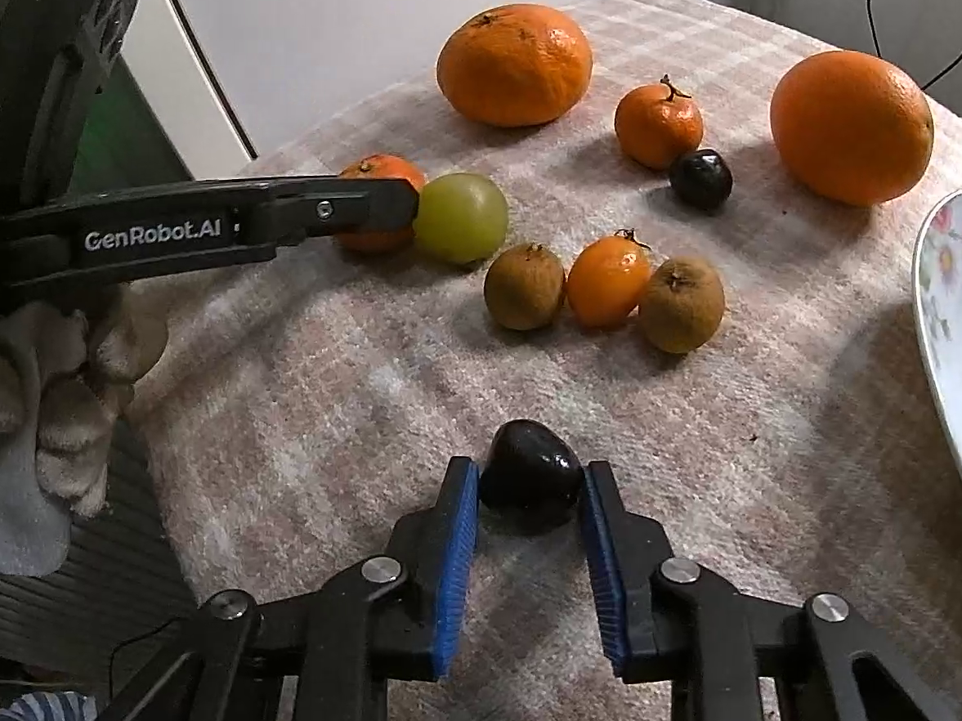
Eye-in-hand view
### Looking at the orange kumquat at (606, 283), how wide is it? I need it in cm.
Approximately 3.2 centimetres.

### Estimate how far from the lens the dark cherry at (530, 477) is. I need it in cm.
Approximately 11.4 centimetres.

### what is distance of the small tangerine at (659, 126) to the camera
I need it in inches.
Approximately 7.1 inches.

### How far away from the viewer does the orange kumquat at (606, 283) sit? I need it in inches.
Approximately 5.7 inches.

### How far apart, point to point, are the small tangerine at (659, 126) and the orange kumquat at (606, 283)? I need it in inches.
Approximately 3.3 inches.

